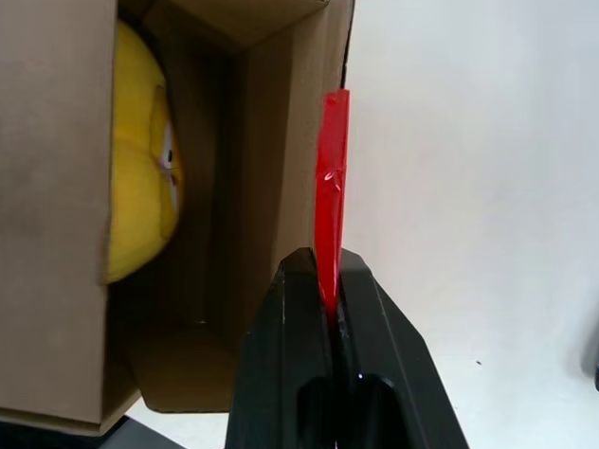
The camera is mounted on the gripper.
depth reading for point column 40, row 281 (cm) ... 8.1
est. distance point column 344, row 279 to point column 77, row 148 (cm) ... 6.3
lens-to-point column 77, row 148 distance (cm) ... 7.9
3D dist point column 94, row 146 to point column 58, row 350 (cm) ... 4.6
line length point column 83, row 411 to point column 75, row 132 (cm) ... 6.3
